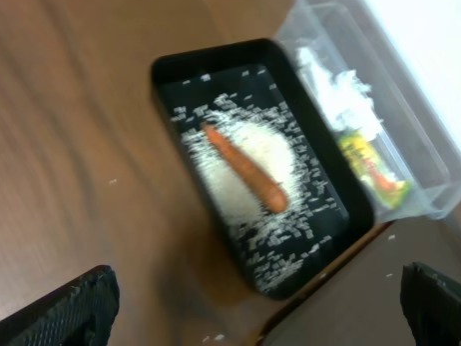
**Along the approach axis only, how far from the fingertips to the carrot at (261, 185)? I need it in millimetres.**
roughly 238 mm

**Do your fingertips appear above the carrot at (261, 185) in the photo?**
no

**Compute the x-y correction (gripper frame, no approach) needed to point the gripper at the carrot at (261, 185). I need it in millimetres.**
6 mm right; 102 mm down

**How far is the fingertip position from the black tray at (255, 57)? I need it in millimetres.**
roughly 377 mm

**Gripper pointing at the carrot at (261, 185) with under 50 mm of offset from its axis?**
no

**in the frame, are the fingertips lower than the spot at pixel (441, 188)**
yes

